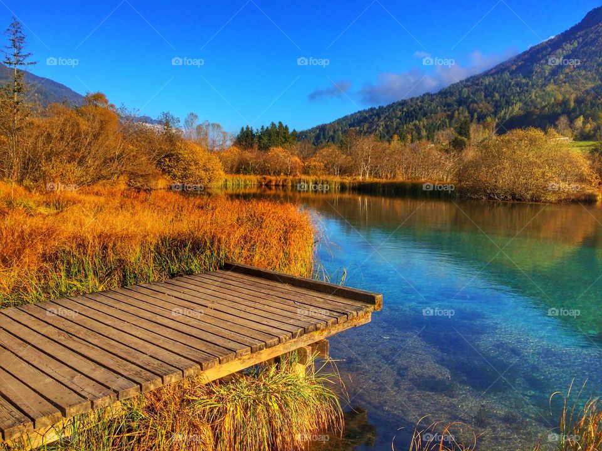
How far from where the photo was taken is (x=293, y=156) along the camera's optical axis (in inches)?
2217

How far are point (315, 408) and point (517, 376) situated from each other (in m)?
2.94

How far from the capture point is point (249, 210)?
11.3 metres

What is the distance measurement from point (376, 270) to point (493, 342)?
4.39 m

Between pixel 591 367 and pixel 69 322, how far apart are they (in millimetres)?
6264

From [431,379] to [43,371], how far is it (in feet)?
13.3

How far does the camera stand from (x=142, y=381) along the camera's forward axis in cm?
302

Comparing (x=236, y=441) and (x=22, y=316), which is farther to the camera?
(x=22, y=316)

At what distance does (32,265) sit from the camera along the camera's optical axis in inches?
224

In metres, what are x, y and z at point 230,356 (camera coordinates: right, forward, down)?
(-0.55, 3.49, 1.02)

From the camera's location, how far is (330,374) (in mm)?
4656

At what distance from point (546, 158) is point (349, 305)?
29677 millimetres

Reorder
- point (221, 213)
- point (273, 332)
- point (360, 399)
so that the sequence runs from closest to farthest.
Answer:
1. point (273, 332)
2. point (360, 399)
3. point (221, 213)

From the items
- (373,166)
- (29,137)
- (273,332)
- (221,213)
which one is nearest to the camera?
(273,332)

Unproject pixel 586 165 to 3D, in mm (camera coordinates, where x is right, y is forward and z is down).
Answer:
(19125, 30219, -4010)

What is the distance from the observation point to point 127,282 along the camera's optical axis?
6.14m

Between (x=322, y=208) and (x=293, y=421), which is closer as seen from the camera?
(x=293, y=421)

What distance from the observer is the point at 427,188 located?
3794 centimetres

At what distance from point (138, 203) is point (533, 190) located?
89.9 ft

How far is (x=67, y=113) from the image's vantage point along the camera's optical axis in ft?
68.1

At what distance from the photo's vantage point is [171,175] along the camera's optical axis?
3341 cm

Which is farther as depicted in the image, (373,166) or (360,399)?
(373,166)

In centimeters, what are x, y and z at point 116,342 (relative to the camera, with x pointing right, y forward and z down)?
(-155, 379, 98)
